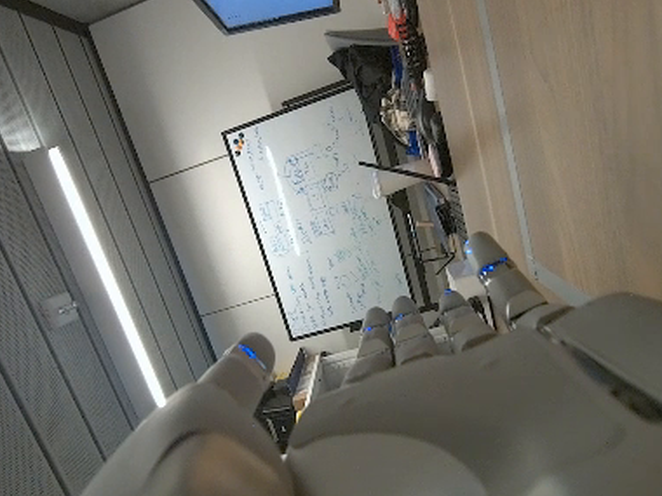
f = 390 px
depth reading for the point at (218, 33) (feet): 7.5
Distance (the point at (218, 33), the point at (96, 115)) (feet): 2.6
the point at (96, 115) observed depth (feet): 7.3
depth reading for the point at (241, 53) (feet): 7.5
